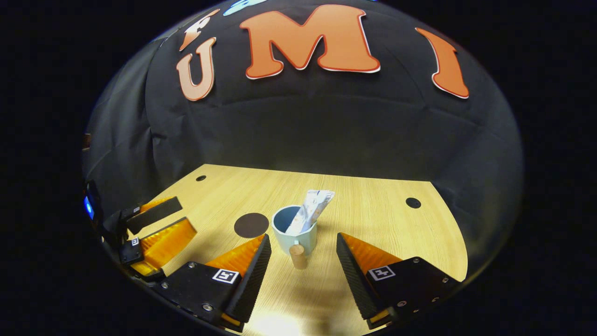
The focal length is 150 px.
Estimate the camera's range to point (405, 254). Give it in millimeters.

212 millimeters

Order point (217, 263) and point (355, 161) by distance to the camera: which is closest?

point (217, 263)

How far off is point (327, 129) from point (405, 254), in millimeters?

420 millimeters

